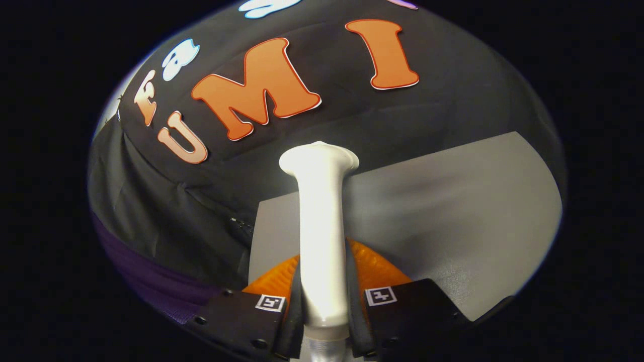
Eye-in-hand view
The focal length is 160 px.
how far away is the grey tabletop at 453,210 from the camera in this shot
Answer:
Depth: 14.8 centimetres.
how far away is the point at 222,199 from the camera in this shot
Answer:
Depth: 88.4 centimetres.
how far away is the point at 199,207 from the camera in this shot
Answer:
Depth: 83.4 centimetres.
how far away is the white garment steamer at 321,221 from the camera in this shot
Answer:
Depth: 12.7 centimetres.
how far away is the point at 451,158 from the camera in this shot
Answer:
Depth: 19.4 centimetres.
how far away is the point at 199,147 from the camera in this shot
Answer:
Depth: 52.3 centimetres.
